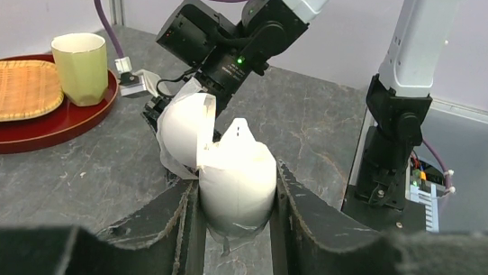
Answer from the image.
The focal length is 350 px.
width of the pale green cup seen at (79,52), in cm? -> Approximately 8 centimetres.
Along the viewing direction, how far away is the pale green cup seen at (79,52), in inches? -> Roughly 22 inches from the viewpoint.
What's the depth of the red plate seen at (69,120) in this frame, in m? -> Approximately 0.59 metres.
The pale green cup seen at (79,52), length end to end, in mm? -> I make the pale green cup seen at (79,52) about 123 millimetres.
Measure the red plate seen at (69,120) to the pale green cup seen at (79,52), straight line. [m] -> Roughly 0.12 metres.
